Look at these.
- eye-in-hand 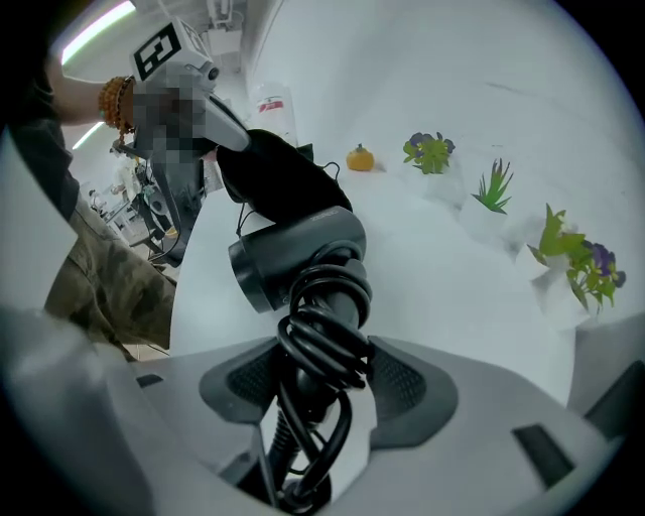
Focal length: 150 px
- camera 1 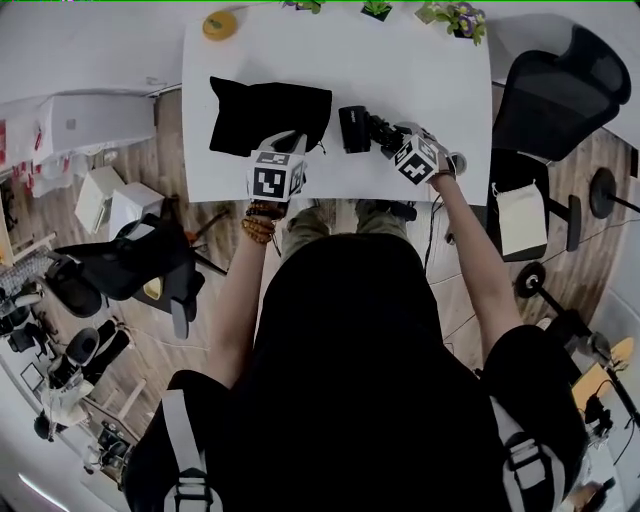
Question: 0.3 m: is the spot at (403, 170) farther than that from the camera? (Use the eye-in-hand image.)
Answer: yes

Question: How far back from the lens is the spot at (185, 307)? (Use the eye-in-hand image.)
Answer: Somewhere near 0.16 m.

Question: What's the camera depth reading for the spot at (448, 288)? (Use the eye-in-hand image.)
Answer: It's about 0.16 m away.

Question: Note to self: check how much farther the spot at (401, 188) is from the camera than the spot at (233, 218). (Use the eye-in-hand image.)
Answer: 0.07 m behind.

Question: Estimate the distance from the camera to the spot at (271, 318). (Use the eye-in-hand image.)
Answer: Its depth is about 0.15 m.

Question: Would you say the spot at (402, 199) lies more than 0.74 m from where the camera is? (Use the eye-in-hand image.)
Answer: no

